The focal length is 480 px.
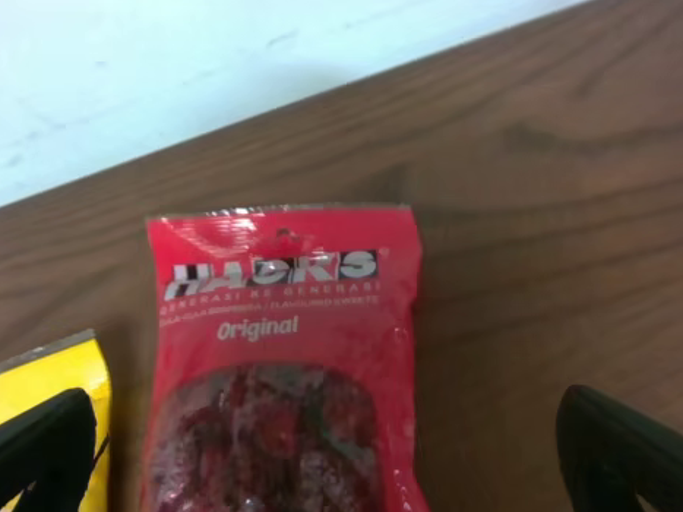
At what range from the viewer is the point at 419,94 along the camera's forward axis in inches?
9.95

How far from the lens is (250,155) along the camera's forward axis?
0.807 feet

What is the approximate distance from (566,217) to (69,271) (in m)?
0.23

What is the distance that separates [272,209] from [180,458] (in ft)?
0.34

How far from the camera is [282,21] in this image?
0.25 metres

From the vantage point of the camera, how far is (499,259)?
20.3cm

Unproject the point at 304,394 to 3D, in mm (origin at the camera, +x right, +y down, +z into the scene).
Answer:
(-12, 44, 152)

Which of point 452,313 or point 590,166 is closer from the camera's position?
point 452,313

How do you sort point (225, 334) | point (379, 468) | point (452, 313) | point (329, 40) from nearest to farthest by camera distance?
point (379, 468)
point (225, 334)
point (452, 313)
point (329, 40)

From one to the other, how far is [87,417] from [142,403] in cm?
10.6

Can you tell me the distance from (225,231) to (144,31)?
0.397 ft

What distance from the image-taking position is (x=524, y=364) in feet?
0.60

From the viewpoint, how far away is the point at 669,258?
19.5 cm

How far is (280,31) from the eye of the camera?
0.26 metres

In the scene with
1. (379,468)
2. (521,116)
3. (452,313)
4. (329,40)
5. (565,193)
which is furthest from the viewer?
(329,40)

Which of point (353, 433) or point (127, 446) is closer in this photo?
point (353, 433)

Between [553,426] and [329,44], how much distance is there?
220 mm

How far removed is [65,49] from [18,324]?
137mm

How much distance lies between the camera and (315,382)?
0.15 m

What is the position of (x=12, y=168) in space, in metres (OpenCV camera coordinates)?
(-0.195, -0.052, 0.270)

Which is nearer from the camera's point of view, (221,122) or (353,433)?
(353,433)

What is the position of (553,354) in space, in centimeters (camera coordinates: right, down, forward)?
(8.0, 3.7, 18.3)

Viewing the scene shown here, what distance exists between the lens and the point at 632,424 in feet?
0.26
